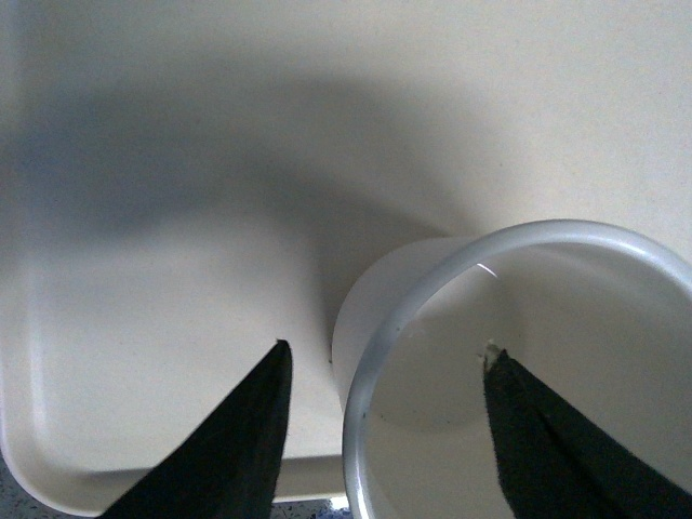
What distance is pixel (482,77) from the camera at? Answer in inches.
6.5 inches.
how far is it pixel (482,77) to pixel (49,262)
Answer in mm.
172 millimetres.
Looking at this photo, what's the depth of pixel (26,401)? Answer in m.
0.147 metres.
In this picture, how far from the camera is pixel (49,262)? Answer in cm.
14.8 centimetres.
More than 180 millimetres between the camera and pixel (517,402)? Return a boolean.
False
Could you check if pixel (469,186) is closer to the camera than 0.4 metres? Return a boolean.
True
